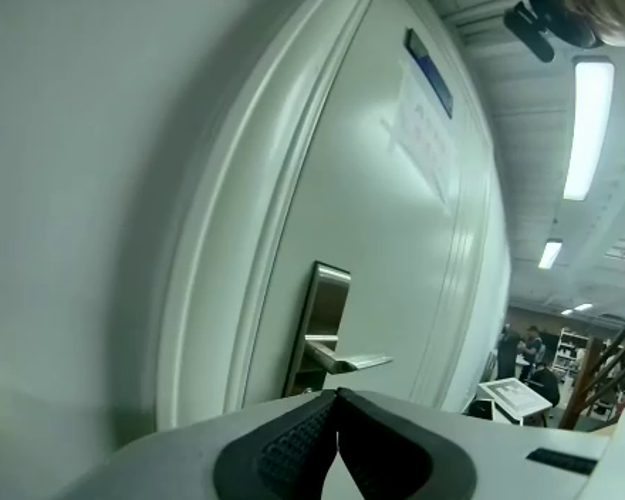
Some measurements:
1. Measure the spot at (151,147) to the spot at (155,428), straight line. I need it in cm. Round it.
27 cm
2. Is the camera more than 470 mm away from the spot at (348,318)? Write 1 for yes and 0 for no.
0
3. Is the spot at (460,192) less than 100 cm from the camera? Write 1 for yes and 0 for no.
1
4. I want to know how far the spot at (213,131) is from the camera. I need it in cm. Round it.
20 cm
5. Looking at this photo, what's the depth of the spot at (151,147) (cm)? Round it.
17 cm
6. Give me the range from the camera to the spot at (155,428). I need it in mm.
146 mm
